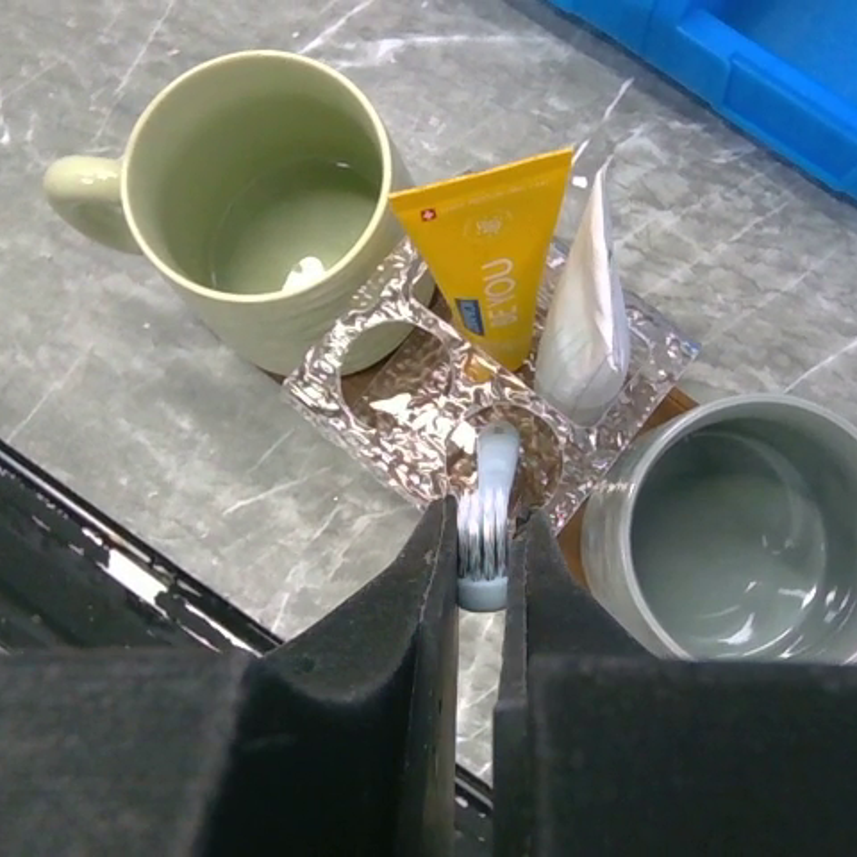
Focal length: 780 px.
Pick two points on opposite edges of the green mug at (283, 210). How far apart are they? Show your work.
Real size ≈ 9.6 cm
Edge pixels: (149, 106), (369, 276)
Size in the image = √((369 − 149)² + (276 − 106)²) = 278 px
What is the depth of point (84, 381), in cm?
36.1
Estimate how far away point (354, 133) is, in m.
0.288
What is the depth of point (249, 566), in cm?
34.7
